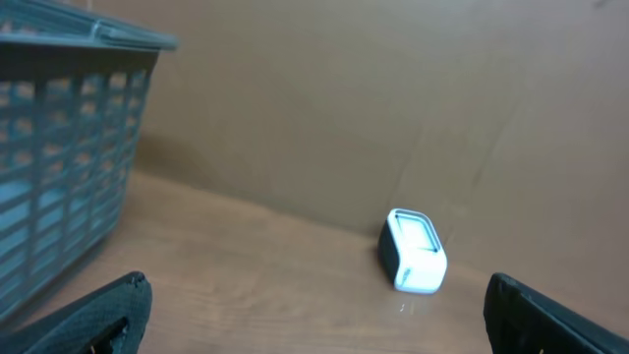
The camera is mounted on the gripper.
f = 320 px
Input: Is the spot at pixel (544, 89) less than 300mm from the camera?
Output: no
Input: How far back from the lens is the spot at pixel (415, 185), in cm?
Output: 63.1
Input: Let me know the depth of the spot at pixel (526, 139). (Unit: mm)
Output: 586
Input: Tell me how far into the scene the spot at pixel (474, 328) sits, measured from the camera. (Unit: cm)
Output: 48.4
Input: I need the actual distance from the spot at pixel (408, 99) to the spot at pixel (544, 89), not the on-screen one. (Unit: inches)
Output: 9.3
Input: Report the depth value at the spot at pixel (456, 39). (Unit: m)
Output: 0.537
